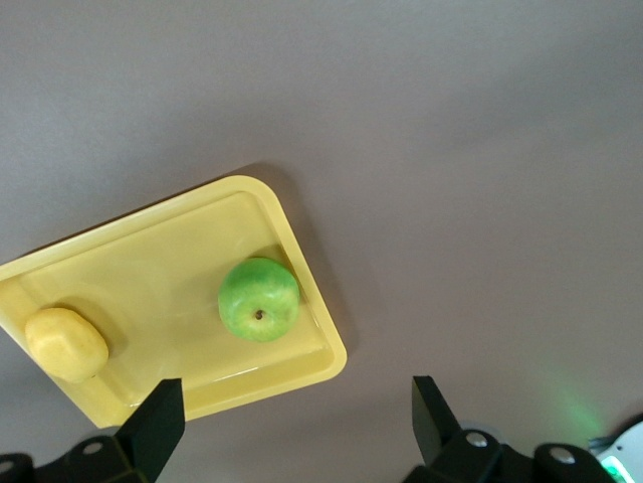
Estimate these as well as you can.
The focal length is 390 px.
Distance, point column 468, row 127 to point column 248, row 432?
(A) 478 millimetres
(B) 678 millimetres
A
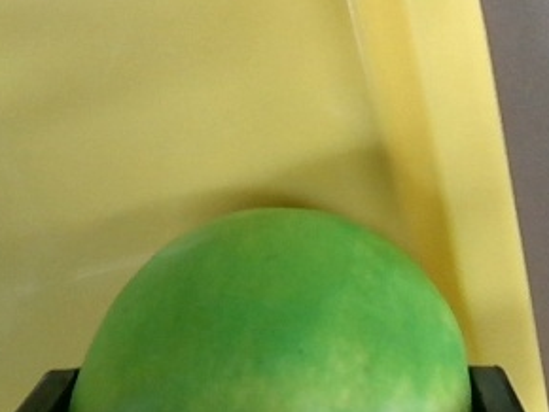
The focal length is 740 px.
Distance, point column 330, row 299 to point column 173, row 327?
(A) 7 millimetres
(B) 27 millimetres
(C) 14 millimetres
B
